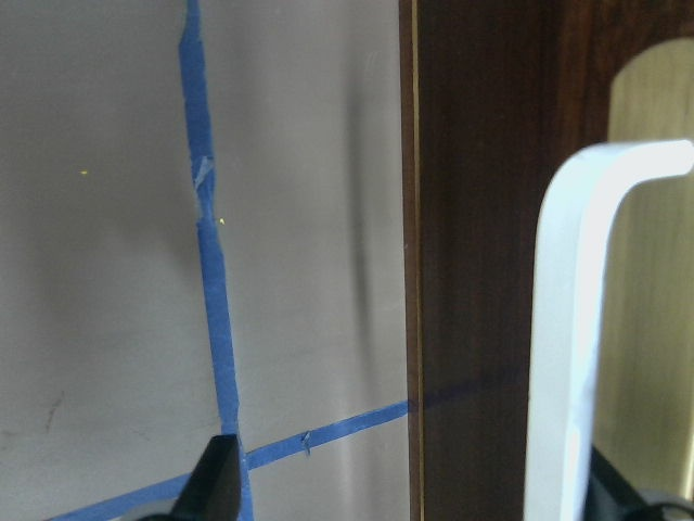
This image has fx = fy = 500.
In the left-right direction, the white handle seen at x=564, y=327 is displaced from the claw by 42 millimeters right.
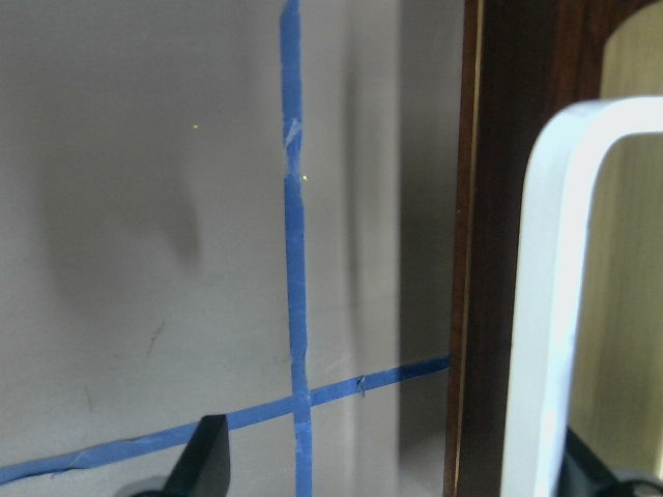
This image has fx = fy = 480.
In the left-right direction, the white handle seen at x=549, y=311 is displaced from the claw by 48 millimeters right.
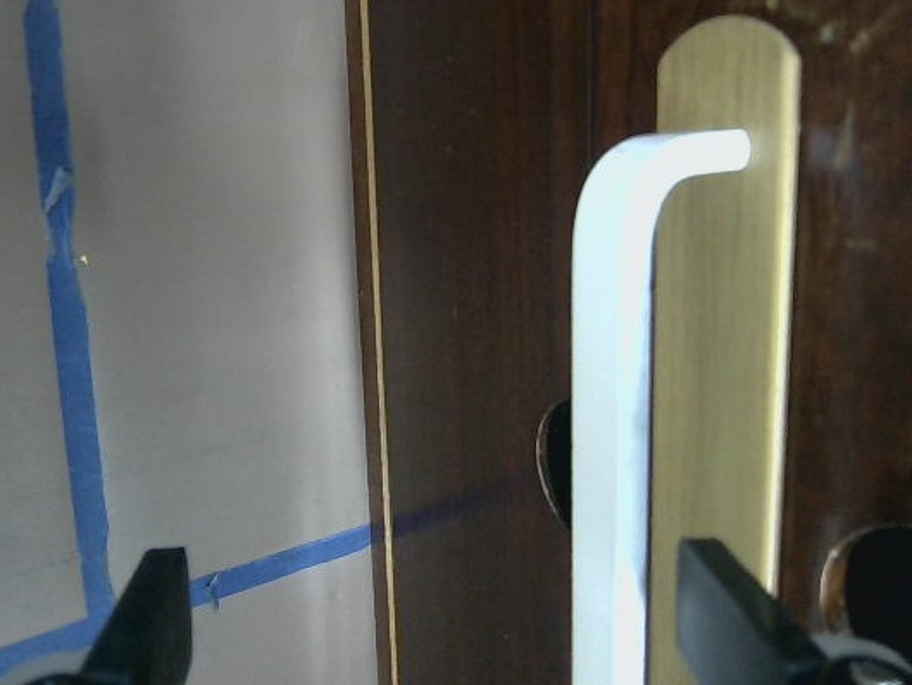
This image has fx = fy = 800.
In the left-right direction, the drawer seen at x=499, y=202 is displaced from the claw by 24 millimeters right.
